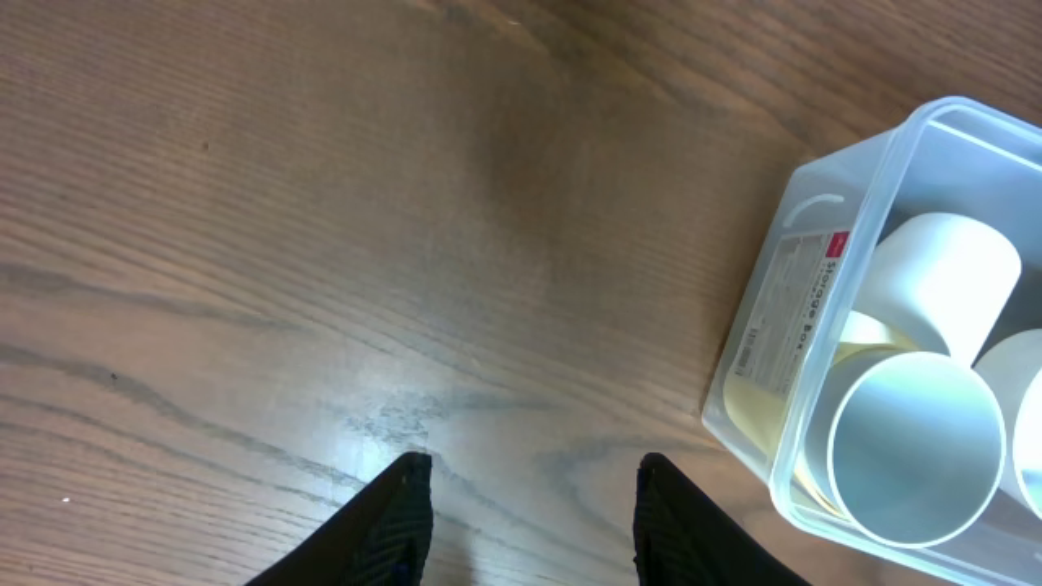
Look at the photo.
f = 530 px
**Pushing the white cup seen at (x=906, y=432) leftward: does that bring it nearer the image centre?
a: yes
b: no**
a: yes

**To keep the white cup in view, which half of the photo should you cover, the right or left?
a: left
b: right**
a: left

